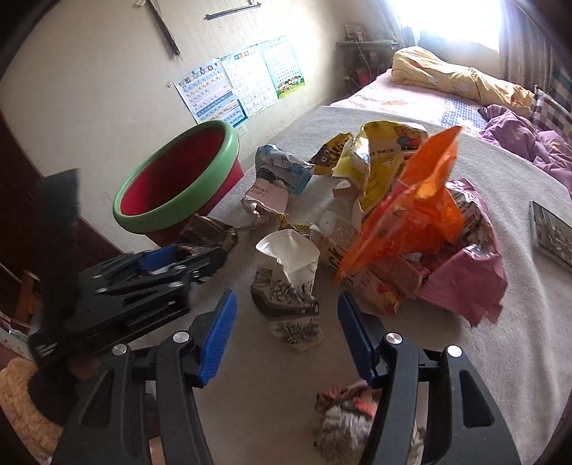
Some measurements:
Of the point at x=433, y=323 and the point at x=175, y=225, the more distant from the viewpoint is the point at x=175, y=225.
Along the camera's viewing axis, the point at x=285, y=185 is 24 cm out.
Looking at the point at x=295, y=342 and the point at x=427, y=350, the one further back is the point at x=295, y=342.
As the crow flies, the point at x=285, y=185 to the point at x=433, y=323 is 20 cm.
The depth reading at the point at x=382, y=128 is 16 cm.
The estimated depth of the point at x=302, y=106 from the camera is 184 cm.
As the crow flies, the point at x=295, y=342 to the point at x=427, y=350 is 10 cm.
